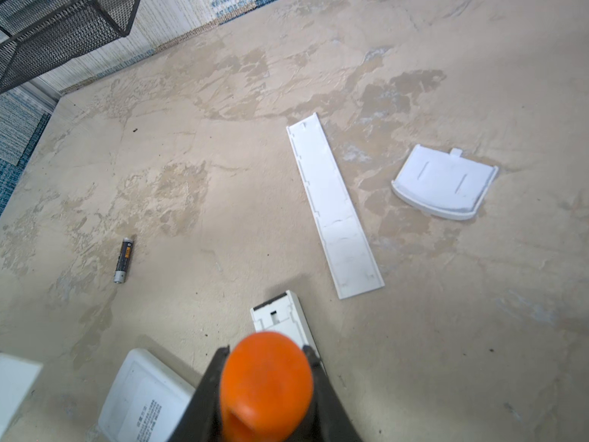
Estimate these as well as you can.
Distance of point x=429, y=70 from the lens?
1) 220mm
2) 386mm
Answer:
1
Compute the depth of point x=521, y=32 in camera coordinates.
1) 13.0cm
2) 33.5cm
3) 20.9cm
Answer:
3
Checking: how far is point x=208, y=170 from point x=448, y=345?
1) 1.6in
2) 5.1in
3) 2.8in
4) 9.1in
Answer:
4
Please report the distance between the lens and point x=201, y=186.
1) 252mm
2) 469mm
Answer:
1
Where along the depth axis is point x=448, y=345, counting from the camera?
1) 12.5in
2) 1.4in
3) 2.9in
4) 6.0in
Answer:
4
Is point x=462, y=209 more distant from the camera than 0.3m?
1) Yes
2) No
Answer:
2
